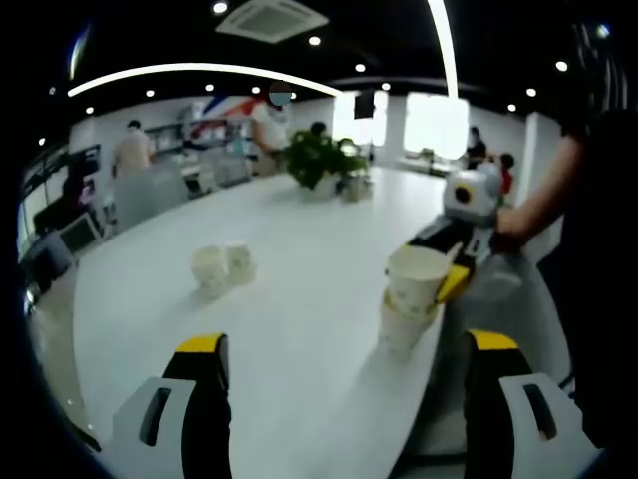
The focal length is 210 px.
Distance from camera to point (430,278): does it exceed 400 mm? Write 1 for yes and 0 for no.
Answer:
0
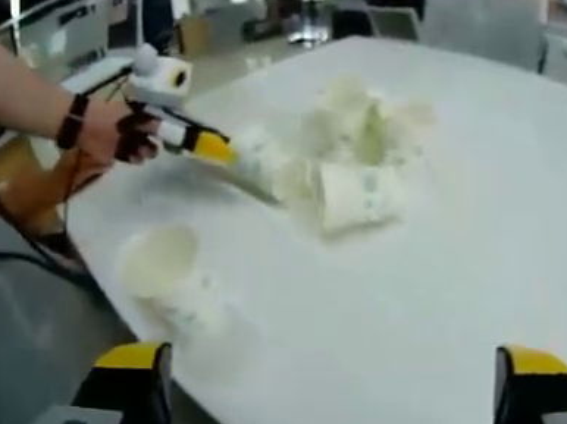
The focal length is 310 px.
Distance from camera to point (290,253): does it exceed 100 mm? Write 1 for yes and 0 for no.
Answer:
1
